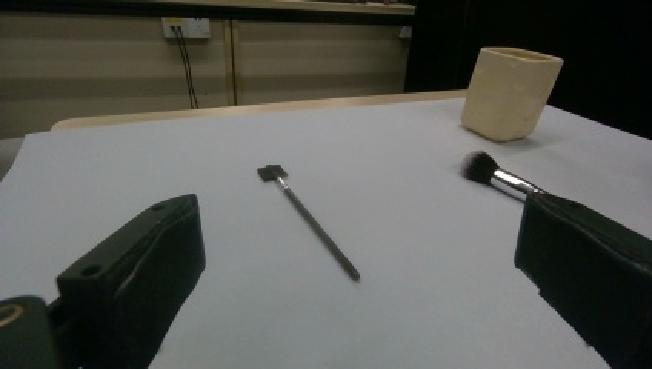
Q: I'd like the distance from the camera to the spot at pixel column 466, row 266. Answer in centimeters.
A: Looks like 24.6 cm.
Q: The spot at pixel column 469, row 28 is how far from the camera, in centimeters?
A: Approximately 118.3 cm.
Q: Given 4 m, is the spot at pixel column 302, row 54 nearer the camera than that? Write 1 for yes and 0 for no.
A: 1
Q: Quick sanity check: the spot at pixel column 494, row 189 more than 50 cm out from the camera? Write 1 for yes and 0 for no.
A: 0
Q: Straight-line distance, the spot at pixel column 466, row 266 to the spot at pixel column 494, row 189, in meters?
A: Looks like 0.132 m.
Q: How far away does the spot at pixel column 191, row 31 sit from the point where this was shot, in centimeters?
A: I'd say 131.3 cm.
